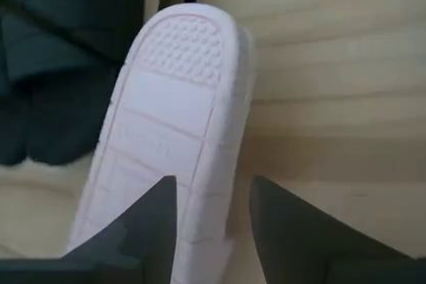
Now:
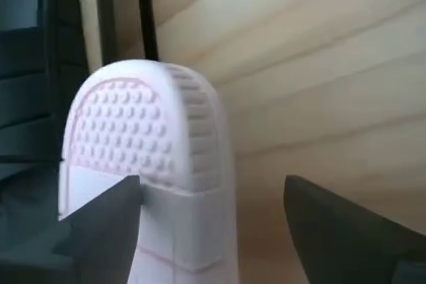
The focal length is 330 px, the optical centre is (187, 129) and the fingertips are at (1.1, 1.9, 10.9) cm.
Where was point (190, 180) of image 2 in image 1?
[230, 87]
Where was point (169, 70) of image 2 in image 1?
[232, 16]
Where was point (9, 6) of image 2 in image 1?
out of view
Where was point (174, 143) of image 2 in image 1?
[225, 63]
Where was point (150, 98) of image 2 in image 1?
[213, 32]
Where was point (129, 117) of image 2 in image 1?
[193, 41]
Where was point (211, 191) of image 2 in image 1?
[240, 98]
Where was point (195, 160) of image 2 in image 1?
[236, 76]
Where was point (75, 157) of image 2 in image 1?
[138, 63]
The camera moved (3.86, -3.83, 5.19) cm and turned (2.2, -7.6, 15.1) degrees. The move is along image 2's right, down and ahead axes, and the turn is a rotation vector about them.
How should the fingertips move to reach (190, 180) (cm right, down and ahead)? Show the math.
Match in image 1: (230, 87)
Lens distortion: small
Corrected for the turn = (230, 87) rotated by (-2.2, 7.6, -15.1) degrees = (264, 83)
Shift in y = 83 - 180 = -97 px
Pixels from centre = 83 - 129 = -46 px
Depth = (focal length × move down - pixels from centre × move ahead) / shift = (330 × (-3.83) - (-46) × 5.19) / (-97) = (-1263.9 - (-238.74)) / (-97) = -1025.16 / (-97) = 10.6 cm
Right of the camera = (x - centre x) × depth / focal length = (190 - 187) × 10.6 / 330 = 0.1 cm
Down from the camera = (y - centre y) × depth / focal length = (180 - 129) × 10.6 / 330 = 1.6 cm
Offset = (right, down, depth) - fingertips = (0.1, 1.6, 10.6) - (1.1, 1.9, 10.9) = (-1.0, -0.3, -0.3) cm
If I closed now, would that point be between the fingertips? yes
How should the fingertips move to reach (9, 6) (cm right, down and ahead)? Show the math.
Match in image 1: out of view, so can't triangulate
Depth ≈ 21.7 cm
Right of the camera = (x - centre x) × depth / focal length = (9 - 187) × 21.7 / 330 = -11.7 cm
Down from the camera = (y - centre y) × depth / focal length = (6 - 129) × 21.7 / 330 = -8.1 cm
Offset = (right, down, depth) - fingertips = (-11.7, -8.1, 21.7) - (1.1, 1.9, 10.9) = (-12.8, -10.0, 10.8) cm
If I closed now, would that point be between the fingertips? no
